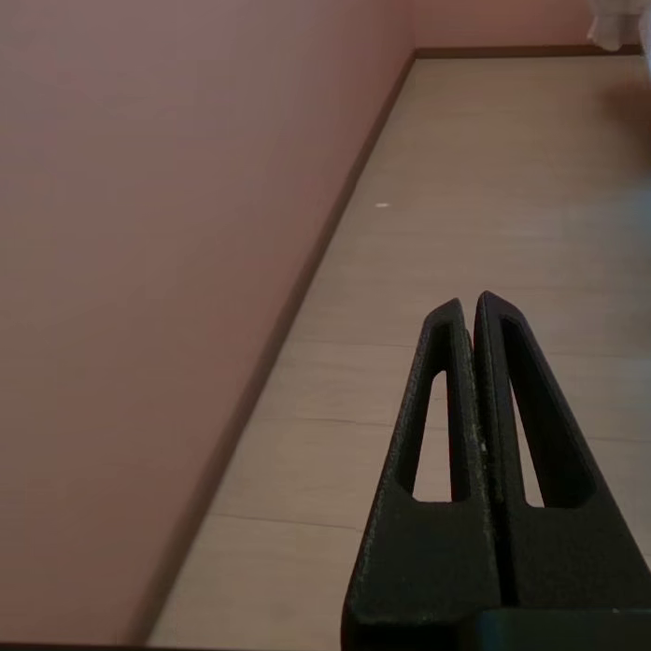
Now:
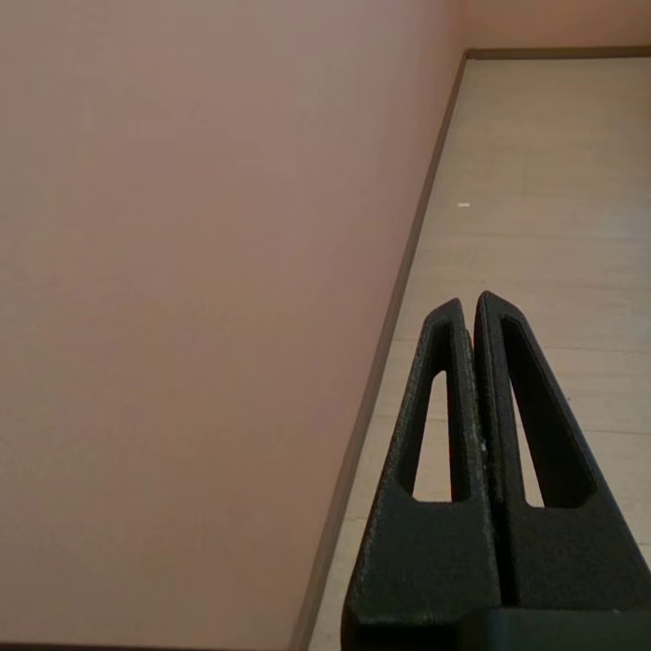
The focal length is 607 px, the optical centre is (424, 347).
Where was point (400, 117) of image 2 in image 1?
[297, 121]
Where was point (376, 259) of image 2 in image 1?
[263, 262]
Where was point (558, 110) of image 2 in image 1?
[493, 109]
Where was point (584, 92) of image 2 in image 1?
[523, 91]
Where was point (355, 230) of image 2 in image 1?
[223, 234]
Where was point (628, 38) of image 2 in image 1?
[573, 36]
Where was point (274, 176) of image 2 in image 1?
[80, 187]
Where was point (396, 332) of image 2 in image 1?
[293, 332]
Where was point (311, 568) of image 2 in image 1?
[160, 564]
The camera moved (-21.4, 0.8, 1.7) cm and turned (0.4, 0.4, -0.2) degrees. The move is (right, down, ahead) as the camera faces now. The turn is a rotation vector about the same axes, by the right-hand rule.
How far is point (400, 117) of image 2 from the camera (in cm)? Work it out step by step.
In image 1: (297, 121)
Lens distortion: small
Corrected for the turn = (297, 121) rotated by (-0.4, -0.4, 0.2) degrees = (294, 125)
Shift in x = 294 - 400 = -106 px
Pixels from centre = 294 - 424 = -130 px
Depth = (focal length * move right - pixels from centre * move ahead) / shift = (607 * (-21.4) - (-130) * 1.7) / (-106) = (-12989.8 - (-221)) / (-106) = -12768.8 / (-106) = 120.5 cm
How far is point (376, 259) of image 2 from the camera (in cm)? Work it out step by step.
In image 1: (263, 262)
Lens distortion: small
Corrected for the turn = (263, 262) rotated by (-0.4, -0.4, 0.2) degrees = (259, 266)
Shift in x = 259 - 376 = -117 px
Pixels from centre = 259 - 424 = -165 px
Depth = (focal length * move right - pixels from centre * move ahead) / shift = (607 * (-21.4) - (-165) * 1.7) / (-117) = (-12989.8 - (-280.5)) / (-117) = -12709.3 / (-117) = 108.6 cm
